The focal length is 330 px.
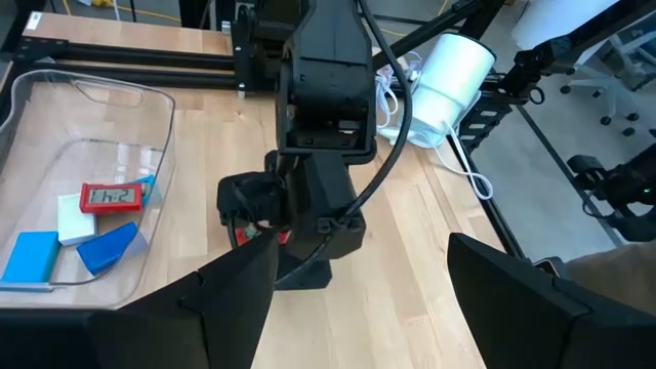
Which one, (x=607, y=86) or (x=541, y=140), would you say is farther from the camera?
(x=607, y=86)

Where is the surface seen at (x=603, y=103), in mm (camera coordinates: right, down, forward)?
(2394, -750, 2891)

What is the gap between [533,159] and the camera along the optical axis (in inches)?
84.71

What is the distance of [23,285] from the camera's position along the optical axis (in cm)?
34.3

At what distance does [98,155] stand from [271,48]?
311 mm

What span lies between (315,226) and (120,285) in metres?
0.28

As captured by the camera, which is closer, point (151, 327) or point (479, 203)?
point (151, 327)

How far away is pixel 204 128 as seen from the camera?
1.772ft

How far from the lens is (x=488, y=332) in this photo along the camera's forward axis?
0.273 feet

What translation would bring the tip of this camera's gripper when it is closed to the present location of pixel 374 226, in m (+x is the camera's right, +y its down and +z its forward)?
(0.058, 0.040, 0.409)

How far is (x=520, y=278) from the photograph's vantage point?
0.07 meters

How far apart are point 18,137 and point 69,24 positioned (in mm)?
269

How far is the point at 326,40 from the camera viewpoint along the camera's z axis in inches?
10.14

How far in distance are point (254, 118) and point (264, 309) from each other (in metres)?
0.53

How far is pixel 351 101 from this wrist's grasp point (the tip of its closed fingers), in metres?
0.18

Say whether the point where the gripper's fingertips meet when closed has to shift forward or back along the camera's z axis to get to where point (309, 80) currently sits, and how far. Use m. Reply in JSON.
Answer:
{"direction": "forward", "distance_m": 0.143}

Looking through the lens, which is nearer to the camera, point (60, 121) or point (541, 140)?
point (60, 121)

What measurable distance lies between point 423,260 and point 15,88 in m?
0.64

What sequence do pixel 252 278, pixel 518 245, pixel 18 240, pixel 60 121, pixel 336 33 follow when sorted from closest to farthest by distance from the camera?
pixel 252 278 < pixel 336 33 < pixel 18 240 < pixel 60 121 < pixel 518 245

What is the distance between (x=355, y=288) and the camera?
45.2 centimetres

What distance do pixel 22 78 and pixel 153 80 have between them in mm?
169

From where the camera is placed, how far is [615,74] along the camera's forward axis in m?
2.88

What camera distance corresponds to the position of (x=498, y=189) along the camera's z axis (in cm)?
189.2

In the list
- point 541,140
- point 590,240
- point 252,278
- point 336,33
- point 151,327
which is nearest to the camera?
point 151,327

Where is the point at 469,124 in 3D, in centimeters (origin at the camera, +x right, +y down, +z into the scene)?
(35.1, -16.1, 83.8)

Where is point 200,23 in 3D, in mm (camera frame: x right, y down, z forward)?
(-353, -446, 890)

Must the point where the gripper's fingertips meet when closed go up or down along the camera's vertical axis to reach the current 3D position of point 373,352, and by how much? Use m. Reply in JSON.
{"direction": "down", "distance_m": 0.185}
